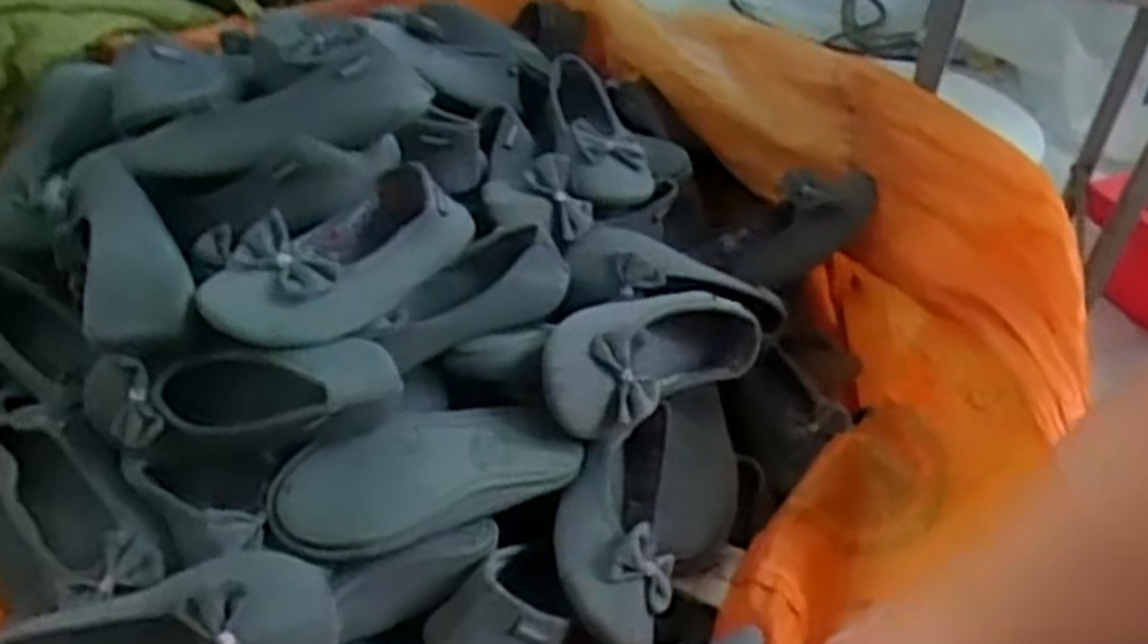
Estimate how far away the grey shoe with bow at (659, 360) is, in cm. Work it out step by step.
Opposite edges: (544, 391), (759, 322)
Actual span across the view ~ 19.2 cm
Span in pixels = sqrt((759 - 544)**2 + (391 - 322)**2) = 226 px
Focal length ~ 1020 px
Depth = focal length * actual span / span in pixels = 1020 * 19.2 / 226 = 86.7 cm
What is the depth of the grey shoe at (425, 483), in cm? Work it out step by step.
Opposite edges: (271, 530), (559, 426)
Actual span across the view ~ 23.6 cm
Span in pixels = sqrt((559 - 271)**2 + (530 - 426)**2) = 306 px
Depth = focal length * actual span / span in pixels = 1020 * 23.6 / 306 = 78.7 cm
